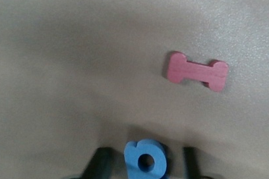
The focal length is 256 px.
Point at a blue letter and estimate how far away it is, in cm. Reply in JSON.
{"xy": [146, 166], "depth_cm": 15.3}
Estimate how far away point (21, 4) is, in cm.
14.1
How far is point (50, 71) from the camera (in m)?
0.146
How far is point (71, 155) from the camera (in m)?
0.153
